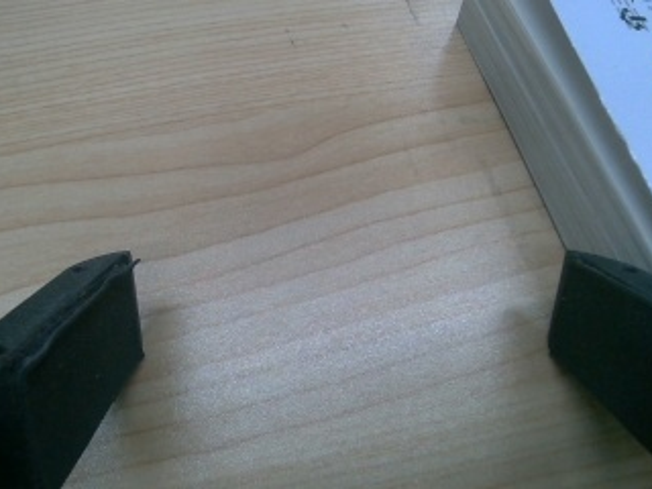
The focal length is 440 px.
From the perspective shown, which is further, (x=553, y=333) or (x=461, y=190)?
(x=461, y=190)

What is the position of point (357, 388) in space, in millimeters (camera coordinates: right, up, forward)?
(7, -31, 95)

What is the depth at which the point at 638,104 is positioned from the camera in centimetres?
9.9

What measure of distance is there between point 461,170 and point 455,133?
0.042ft

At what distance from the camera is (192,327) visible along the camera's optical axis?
0.10 metres

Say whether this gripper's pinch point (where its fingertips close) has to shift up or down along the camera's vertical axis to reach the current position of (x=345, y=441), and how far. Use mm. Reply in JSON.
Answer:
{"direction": "down", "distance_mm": 33}

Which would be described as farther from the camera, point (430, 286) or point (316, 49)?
point (316, 49)

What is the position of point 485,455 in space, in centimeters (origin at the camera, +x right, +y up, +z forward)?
(3.2, -4.2, 9.1)

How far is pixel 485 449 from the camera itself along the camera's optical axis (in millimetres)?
91

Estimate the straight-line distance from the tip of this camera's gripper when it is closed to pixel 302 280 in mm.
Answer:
11

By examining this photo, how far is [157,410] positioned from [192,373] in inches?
0.40

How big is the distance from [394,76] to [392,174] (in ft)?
0.12

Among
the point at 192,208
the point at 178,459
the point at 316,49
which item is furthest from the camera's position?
the point at 316,49

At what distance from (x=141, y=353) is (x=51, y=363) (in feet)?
0.12

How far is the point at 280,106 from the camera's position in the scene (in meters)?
0.13

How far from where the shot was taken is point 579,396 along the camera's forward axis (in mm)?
97

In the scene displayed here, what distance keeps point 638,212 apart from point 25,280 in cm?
13.6

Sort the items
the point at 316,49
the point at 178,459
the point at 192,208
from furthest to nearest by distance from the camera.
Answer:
the point at 316,49 → the point at 192,208 → the point at 178,459

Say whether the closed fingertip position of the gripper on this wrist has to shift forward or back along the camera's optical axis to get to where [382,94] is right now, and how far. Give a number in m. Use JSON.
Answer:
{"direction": "forward", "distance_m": 0.019}

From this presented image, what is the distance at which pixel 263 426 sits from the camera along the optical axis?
0.297 ft

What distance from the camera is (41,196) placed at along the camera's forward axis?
113 millimetres

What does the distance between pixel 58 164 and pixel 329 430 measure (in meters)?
0.10

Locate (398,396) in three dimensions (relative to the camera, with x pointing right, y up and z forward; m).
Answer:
(0.015, -0.032, 0.095)

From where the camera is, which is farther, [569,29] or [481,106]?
[481,106]

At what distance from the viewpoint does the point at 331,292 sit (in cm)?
10.5

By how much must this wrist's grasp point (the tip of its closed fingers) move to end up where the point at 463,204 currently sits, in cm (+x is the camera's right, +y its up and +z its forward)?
(3.4, 1.8, 0.3)

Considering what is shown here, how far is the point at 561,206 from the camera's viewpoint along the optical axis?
112 mm
